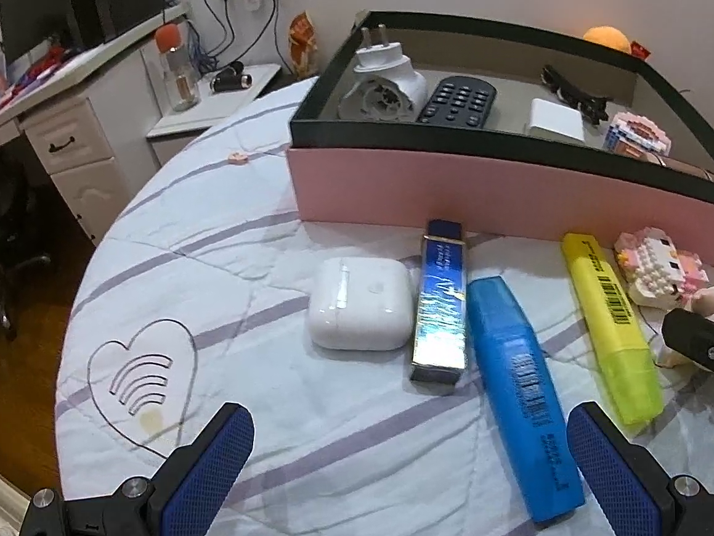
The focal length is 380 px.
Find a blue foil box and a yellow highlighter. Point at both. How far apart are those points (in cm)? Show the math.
Blue foil box: pixel (440, 303), depth: about 15.2 cm
Yellow highlighter: pixel (610, 322), depth: about 14.9 cm
Difference across the image: about 7.6 cm
Depth difference = 15.2 - 14.9 = 0.3 cm
Straight-line distance = sqrt(difference across the image^2 + depth difference^2) = sqrt(7.6^2 + 0.3^2) = 7.6 cm
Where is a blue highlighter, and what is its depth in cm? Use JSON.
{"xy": [520, 390], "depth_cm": 13.2}
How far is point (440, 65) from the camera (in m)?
0.31
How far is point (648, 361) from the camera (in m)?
0.14
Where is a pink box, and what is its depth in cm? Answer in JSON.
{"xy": [509, 198], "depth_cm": 17.4}
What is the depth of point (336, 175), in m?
0.17
